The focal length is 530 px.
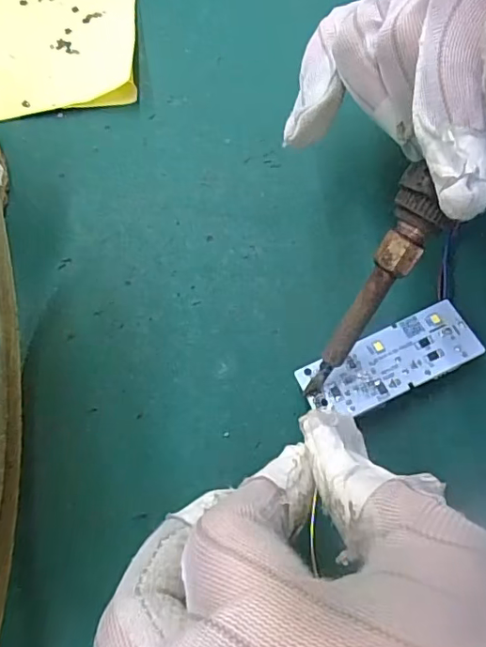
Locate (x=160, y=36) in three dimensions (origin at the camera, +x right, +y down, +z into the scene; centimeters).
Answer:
(-4.5, -15.6, 27.2)

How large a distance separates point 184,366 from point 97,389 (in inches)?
1.36

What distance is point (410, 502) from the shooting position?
0.12 metres

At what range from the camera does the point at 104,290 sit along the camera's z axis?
0.22 meters

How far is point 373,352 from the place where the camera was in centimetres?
19.1

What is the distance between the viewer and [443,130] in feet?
0.44

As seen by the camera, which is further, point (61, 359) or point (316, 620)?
point (61, 359)

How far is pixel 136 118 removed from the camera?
0.25 metres

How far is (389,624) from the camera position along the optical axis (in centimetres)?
9.8

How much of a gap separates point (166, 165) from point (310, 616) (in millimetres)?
196

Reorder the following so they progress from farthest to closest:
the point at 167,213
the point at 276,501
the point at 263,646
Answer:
the point at 167,213, the point at 276,501, the point at 263,646

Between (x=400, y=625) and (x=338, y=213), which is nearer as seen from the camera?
(x=400, y=625)

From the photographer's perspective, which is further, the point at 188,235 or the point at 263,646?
the point at 188,235

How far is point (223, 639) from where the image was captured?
0.10 meters

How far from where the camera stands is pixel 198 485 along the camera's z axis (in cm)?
19.3

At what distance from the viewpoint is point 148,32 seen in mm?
273

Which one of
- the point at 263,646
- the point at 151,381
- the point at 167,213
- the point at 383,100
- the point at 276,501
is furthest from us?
the point at 167,213

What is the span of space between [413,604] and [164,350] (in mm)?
133

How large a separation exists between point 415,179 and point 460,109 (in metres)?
0.03

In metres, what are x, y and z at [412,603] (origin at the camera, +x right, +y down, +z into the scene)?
(0.031, 0.051, 0.101)

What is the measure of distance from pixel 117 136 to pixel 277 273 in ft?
0.35

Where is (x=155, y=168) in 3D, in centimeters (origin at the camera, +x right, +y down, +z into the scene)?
(-4.1, -7.3, 24.2)
